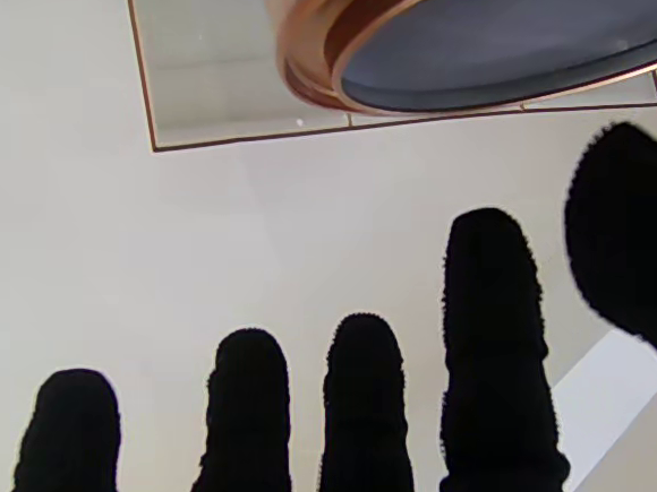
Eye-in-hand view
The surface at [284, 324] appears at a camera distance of 14.4 inches.
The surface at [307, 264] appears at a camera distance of 14.7 inches.
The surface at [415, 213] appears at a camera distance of 15.3 inches.
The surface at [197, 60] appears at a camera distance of 14.9 inches.
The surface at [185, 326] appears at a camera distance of 14.1 inches.
